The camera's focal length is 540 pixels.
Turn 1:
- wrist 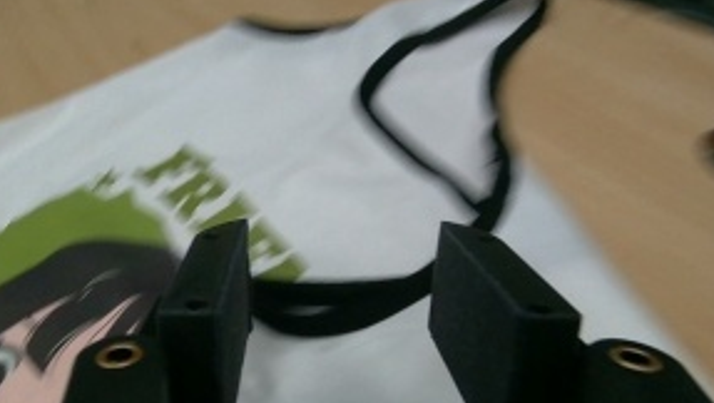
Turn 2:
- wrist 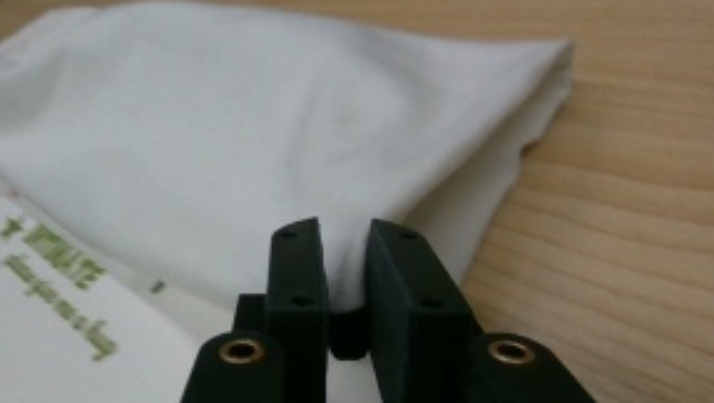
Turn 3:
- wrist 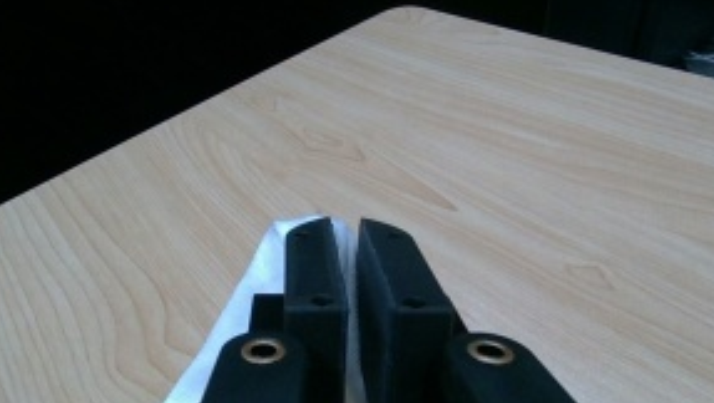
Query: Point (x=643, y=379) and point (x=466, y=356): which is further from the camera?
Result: point (x=643, y=379)
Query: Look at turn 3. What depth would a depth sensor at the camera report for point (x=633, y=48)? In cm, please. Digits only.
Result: 138.0
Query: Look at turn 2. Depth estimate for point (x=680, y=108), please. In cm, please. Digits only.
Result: 17.9
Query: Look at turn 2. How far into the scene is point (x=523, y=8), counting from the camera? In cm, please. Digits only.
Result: 24.1
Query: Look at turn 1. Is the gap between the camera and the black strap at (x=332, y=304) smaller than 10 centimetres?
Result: no
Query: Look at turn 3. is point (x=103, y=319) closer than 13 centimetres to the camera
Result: no
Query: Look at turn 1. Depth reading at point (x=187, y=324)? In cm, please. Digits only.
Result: 6.9
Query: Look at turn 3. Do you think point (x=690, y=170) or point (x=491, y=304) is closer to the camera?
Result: point (x=491, y=304)
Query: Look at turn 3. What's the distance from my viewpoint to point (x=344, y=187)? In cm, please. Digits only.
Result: 32.4
